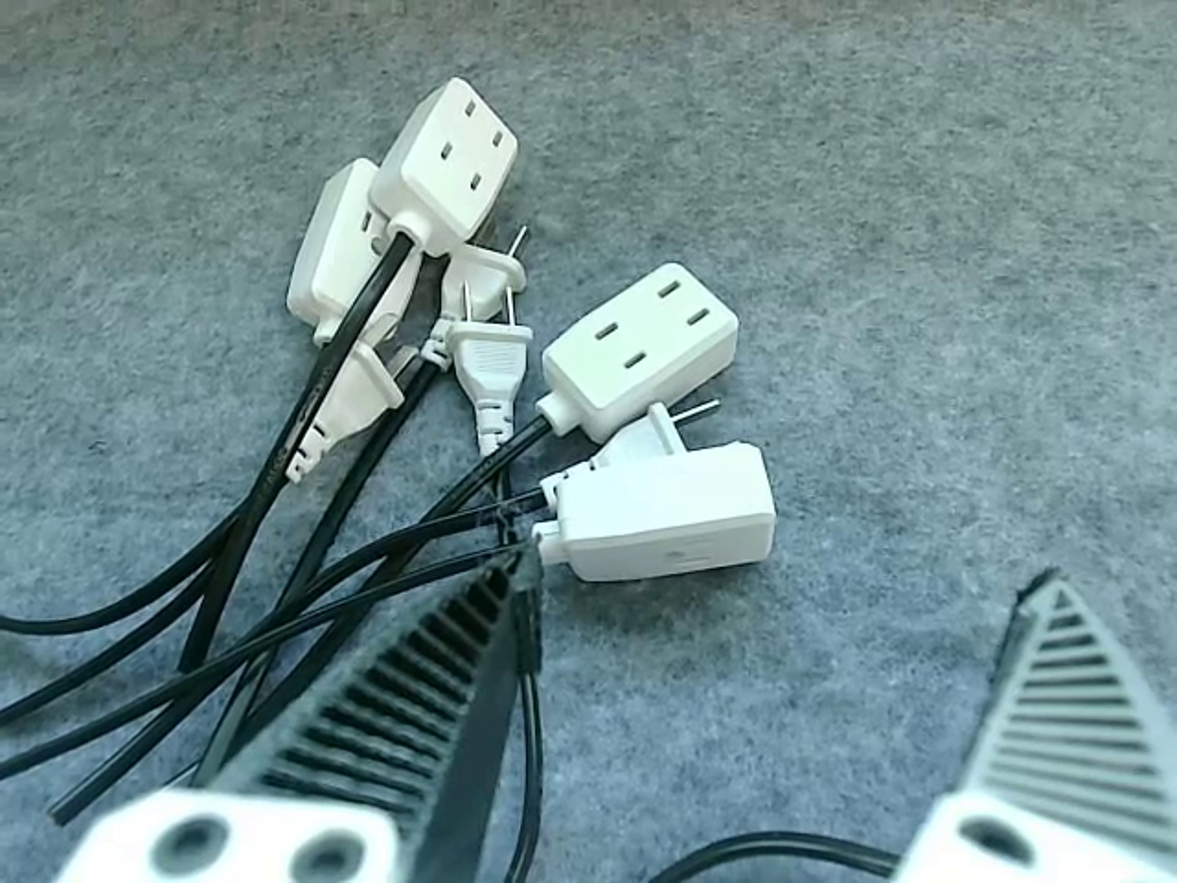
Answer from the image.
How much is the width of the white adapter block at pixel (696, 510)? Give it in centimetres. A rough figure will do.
~3 cm
